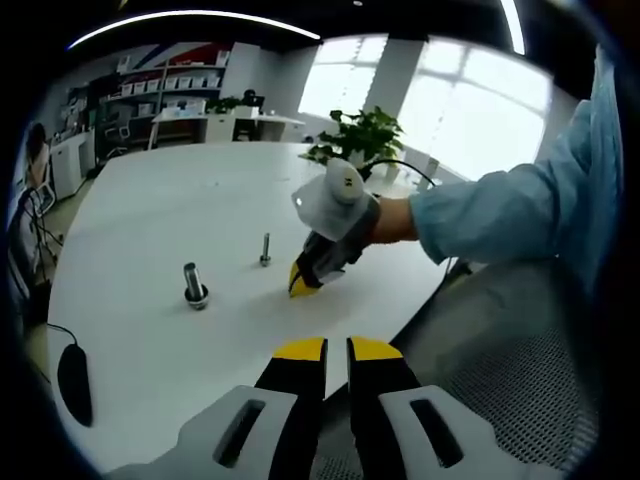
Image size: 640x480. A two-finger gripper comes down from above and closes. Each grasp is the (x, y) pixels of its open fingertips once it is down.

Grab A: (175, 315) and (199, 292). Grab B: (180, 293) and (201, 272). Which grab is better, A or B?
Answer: B

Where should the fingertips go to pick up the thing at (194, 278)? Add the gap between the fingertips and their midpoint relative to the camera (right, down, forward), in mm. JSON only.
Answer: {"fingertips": [[181, 285], [206, 282]], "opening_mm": 37, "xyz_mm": [-180, 53, 228]}

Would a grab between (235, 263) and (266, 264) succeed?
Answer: No

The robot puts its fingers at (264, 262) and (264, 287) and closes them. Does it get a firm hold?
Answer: No

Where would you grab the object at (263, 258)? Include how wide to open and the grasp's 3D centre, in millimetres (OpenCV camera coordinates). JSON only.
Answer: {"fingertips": [[254, 251], [276, 248]], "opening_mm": 39, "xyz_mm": [-110, 12, 334]}

